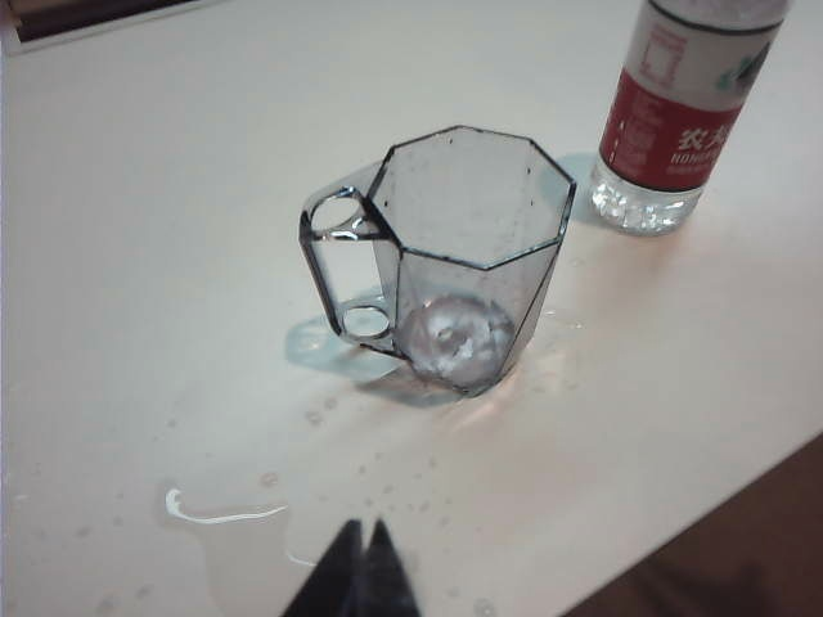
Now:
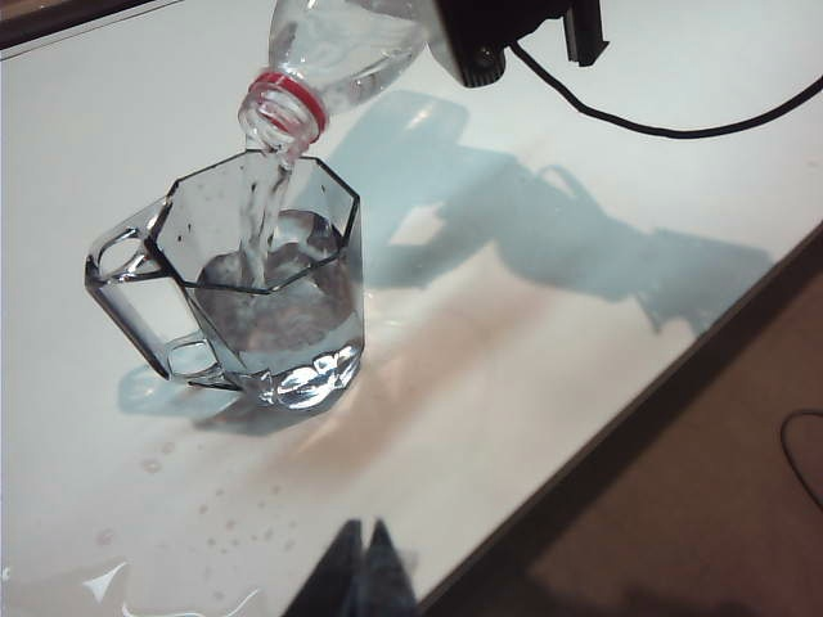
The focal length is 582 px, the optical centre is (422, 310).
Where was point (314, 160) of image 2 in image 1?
[527, 140]
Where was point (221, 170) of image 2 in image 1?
[433, 141]
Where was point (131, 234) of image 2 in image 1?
[347, 194]
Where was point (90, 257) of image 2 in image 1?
[305, 212]
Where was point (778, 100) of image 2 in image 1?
out of view
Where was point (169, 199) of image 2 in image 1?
[384, 165]
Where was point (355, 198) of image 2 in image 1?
[572, 185]
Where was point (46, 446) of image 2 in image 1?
[219, 383]
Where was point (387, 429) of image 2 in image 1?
[545, 425]
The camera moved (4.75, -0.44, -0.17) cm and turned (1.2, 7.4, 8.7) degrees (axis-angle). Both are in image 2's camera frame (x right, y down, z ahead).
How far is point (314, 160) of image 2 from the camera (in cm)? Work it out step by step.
Same point in image 1: (527, 140)
Lens distortion: small
With the camera's turn undone = (527, 140) rotated by (-1.2, -7.4, -8.7) degrees = (425, 147)
Disparity in x = 425 − 314 = 111 px
Pixels from centre = 425 − 422 = 3 px
Depth = (focal length × move right − pixels from centre × move ahead) / disparity = (582 × 4.75 − 3 × (-0.17)) / 111 = (2764.5 − (-0.51)) / 111 = 2765.01 / 111 = 24.9 cm
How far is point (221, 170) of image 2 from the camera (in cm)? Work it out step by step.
Same point in image 1: (433, 141)
Lens distortion: small
With the camera's turn undone = (433, 141) rotated by (-1.2, -7.4, -8.7) degrees = (333, 159)
Disparity in x = 333 − 221 = 112 px
Pixels from centre = 333 − 422 = -89 px
Depth = (focal length × move right − pixels from centre × move ahead) / disparity = (582 × 4.75 − (-89) × (-0.17)) / 112 = (2764.5 − 15.13) / 112 = 2749.37 / 112 = 24.5 cm
